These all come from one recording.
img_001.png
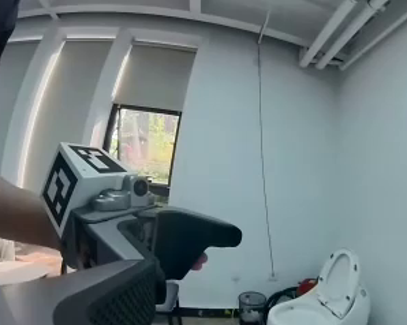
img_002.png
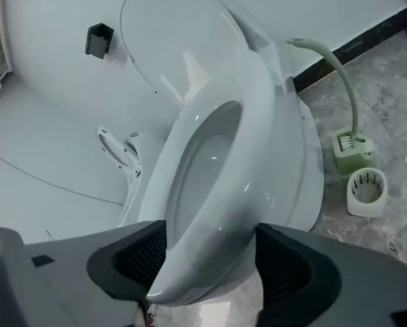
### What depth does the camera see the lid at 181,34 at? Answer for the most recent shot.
Approximately 31 centimetres.

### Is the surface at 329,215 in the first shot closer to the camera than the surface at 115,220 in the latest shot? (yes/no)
No.

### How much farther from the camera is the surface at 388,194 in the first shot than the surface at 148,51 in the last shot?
65 centimetres.

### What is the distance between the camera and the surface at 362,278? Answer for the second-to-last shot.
Approximately 113 centimetres.

